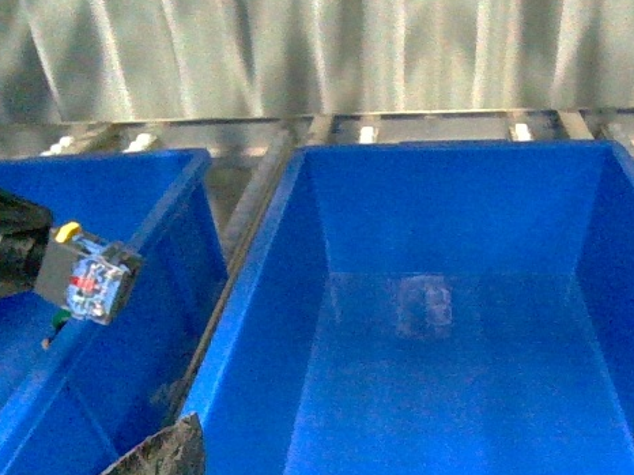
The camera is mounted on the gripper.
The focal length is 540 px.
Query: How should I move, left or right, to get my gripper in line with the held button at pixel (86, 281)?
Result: Hmm, left.
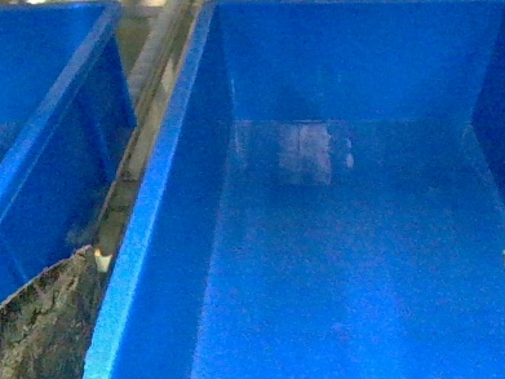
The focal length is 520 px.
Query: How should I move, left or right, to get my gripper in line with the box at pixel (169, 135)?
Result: Hmm, left.
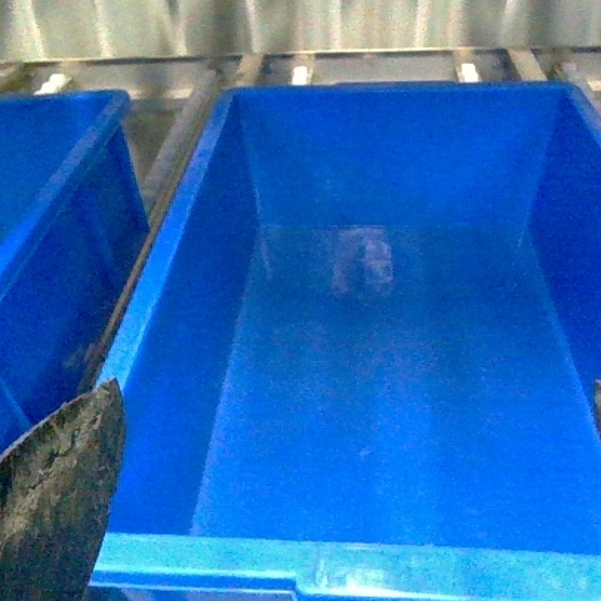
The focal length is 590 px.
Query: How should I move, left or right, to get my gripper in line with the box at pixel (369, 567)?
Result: Hmm, right.
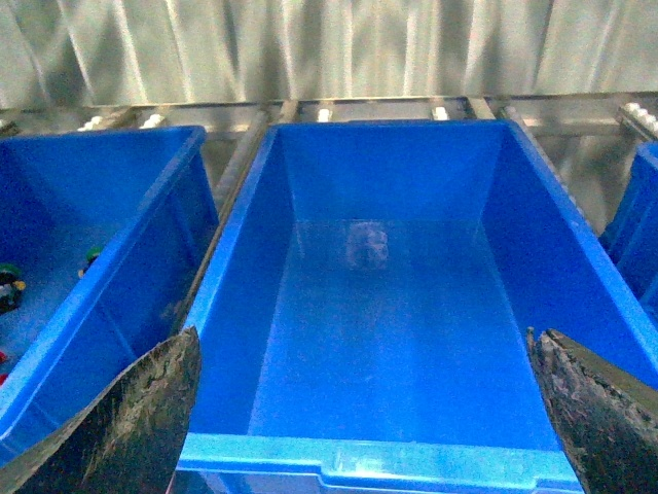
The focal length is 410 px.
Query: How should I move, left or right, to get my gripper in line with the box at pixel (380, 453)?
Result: Hmm, right.
